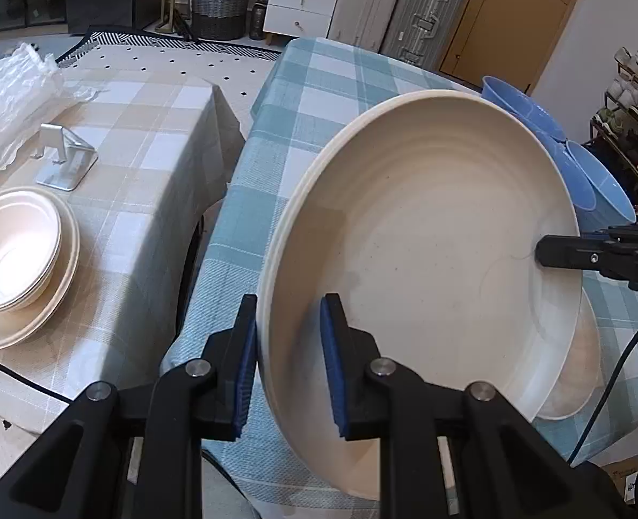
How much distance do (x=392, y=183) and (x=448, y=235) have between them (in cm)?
4.6

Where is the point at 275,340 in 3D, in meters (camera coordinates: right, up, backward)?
(-0.015, -0.028, -0.112)

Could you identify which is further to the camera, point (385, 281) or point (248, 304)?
point (385, 281)

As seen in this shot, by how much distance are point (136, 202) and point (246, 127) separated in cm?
94.9

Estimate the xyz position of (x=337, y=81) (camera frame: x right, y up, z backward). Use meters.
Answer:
(0.036, 0.298, -0.497)

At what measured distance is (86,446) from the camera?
0.152 feet

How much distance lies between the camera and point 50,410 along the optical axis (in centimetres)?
20.6

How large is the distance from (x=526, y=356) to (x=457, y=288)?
75 mm

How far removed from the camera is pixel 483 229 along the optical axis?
0.164 metres

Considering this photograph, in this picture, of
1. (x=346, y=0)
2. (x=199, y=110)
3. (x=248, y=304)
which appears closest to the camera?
(x=248, y=304)

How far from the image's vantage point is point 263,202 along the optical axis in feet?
0.975

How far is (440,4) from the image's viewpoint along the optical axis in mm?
1456

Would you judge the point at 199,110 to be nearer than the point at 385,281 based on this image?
No

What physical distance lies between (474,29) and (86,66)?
9.319ft

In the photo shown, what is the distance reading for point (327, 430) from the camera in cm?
12.3

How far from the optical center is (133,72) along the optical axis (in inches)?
21.45

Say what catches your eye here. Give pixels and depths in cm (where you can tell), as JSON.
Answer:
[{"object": "blue-checked table", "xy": [300, 108], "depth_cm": 41.3}, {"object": "beige-checked table", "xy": [128, 215], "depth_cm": 35.7}, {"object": "metal stand", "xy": [66, 161]}, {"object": "large cream plate", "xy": [423, 258], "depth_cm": 15.5}]

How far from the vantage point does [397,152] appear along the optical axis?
129mm
